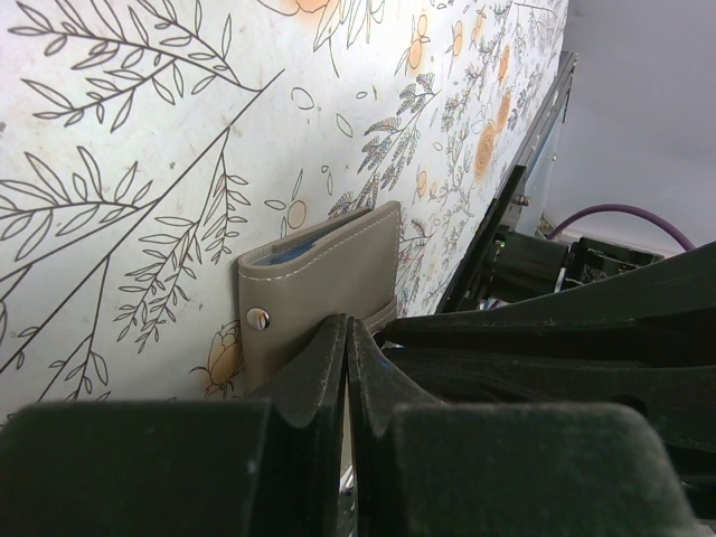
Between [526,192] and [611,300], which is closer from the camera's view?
[611,300]

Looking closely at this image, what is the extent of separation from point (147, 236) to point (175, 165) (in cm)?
1.6

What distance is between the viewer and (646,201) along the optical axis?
1.933 ft

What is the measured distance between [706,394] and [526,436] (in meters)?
0.106

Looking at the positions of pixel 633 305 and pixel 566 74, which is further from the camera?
pixel 566 74

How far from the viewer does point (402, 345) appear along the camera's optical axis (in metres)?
0.167

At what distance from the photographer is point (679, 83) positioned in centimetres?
47.8

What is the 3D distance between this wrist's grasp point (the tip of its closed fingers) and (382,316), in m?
0.030

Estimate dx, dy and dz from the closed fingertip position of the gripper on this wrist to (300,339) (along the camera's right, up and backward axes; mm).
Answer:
(-13, -2, 18)

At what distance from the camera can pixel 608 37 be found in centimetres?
47.6

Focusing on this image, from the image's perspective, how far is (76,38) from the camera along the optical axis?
0.071 metres

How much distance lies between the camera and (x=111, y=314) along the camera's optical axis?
0.296 feet

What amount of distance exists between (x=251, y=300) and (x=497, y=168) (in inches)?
11.15

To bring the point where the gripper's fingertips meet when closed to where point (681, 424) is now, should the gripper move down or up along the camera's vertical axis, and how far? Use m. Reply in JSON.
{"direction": "down", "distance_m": 0.019}

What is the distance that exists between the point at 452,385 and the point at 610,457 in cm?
11.8

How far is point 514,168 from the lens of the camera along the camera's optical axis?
402 mm

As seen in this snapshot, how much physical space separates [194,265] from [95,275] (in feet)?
0.080

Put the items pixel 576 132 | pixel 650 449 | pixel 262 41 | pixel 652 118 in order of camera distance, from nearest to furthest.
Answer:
pixel 650 449 < pixel 262 41 < pixel 652 118 < pixel 576 132

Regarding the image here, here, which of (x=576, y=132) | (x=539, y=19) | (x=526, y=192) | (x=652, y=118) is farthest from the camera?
(x=576, y=132)

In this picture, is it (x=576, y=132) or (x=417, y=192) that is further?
(x=576, y=132)

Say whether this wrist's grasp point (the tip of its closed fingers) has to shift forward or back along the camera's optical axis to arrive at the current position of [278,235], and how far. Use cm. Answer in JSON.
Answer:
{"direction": "back", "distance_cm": 1.9}

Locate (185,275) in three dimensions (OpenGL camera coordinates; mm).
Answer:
(-39, -1, -104)

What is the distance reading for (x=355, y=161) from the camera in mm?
158

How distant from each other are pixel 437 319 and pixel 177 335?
3.56 inches

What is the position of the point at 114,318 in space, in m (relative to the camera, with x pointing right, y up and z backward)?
(-0.049, -0.010, -0.091)

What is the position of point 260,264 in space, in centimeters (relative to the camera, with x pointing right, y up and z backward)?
(-2.5, 0.2, -12.1)

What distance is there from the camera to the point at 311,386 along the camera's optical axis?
0.084m
